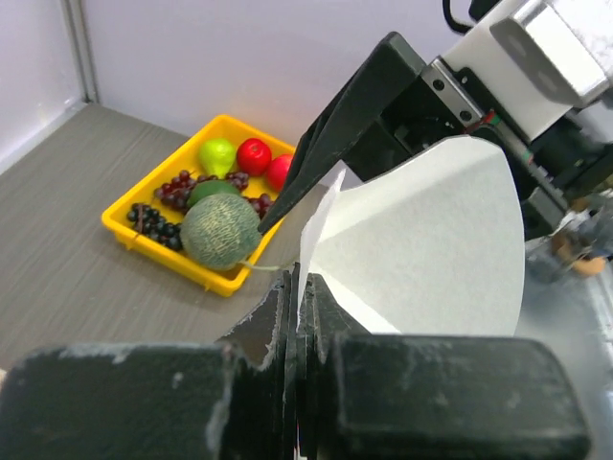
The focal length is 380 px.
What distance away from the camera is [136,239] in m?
0.58

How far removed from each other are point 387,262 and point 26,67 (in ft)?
2.67

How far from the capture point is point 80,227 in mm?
632

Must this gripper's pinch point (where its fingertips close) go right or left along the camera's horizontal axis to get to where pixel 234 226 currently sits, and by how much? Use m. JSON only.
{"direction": "left", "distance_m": 0.101}

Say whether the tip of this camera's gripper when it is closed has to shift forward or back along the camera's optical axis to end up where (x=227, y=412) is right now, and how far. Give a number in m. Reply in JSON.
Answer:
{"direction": "back", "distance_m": 0.117}

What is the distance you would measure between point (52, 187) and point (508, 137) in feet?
2.44

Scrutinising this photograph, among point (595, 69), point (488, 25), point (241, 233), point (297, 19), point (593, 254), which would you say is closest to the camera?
point (595, 69)

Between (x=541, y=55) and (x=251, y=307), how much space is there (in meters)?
0.55

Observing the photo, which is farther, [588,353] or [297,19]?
[588,353]

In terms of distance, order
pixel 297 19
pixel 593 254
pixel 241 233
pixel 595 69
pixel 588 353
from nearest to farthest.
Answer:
pixel 595 69
pixel 241 233
pixel 297 19
pixel 588 353
pixel 593 254

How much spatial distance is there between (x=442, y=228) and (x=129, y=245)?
570 mm

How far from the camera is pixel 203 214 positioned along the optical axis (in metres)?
0.54

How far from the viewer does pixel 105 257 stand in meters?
0.61

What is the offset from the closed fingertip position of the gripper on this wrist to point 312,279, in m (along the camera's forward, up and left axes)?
(-0.019, 0.002, -0.005)

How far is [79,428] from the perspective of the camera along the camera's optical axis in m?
0.03

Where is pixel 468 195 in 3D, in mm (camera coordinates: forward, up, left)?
(155, 15, -67)

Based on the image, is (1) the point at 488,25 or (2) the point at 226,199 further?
(2) the point at 226,199

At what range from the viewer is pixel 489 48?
0.16 meters

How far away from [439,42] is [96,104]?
72.9 centimetres

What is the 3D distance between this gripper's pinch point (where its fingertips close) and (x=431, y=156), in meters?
0.07

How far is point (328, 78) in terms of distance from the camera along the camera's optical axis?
0.73 metres

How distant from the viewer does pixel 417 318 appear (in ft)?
0.52

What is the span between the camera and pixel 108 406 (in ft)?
0.10

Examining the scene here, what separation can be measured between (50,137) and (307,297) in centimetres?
84.1

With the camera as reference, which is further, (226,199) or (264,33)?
(264,33)

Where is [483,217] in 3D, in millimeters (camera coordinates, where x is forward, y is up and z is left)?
(155, 6, -73)

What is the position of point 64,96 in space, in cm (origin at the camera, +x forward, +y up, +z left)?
(79.7, 29.1, 52.0)
